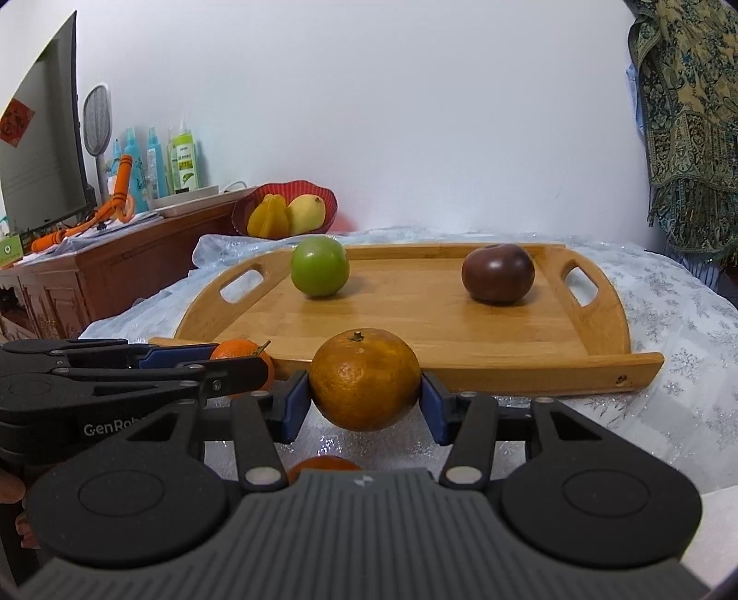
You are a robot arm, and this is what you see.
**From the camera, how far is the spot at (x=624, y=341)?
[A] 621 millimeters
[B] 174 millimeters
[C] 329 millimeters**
B

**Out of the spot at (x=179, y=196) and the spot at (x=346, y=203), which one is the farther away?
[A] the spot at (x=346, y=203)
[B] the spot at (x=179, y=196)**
A

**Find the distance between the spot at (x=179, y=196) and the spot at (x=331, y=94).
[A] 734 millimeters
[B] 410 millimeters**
B

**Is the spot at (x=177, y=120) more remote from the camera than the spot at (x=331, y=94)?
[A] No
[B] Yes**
B

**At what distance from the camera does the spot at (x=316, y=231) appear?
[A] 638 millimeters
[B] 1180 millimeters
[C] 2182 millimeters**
A

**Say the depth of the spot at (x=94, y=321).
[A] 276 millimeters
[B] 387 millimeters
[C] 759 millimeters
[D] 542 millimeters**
B

